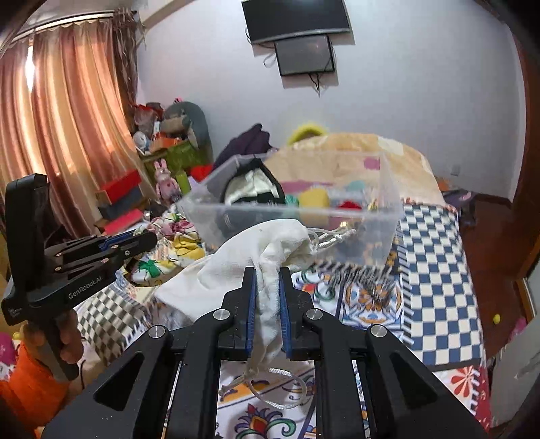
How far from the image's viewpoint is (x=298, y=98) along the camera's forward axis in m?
1.353

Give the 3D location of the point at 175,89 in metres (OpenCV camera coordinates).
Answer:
(-0.857, -1.296, 1.581)

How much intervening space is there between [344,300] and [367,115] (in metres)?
1.532

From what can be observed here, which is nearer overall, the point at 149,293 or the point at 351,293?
the point at 351,293

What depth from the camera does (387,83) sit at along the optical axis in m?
1.030

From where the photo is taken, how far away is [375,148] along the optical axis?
69.4 centimetres

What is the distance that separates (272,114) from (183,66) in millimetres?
1003

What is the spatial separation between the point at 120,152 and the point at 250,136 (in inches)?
51.96

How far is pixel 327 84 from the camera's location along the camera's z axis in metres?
1.213

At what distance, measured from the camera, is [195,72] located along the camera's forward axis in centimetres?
143.2

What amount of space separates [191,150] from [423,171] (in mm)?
1675

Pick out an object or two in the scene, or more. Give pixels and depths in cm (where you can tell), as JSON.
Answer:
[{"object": "pale lavender-white wall", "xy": [405, 84], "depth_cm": 97.3}, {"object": "patterned patchwork cover", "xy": [435, 270], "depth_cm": 17.3}, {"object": "dark wall-mounted television", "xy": [297, 18]}, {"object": "smaller dark screen", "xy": [305, 56], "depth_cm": 107.1}]

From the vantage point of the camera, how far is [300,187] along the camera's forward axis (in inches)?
13.65

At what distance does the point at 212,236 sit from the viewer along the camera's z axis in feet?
0.896

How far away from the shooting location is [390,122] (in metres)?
1.197

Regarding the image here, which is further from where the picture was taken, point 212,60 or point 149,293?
point 212,60

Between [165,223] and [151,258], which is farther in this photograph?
[165,223]

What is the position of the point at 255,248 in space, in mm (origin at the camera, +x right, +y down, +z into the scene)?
(-6, 15, 132)
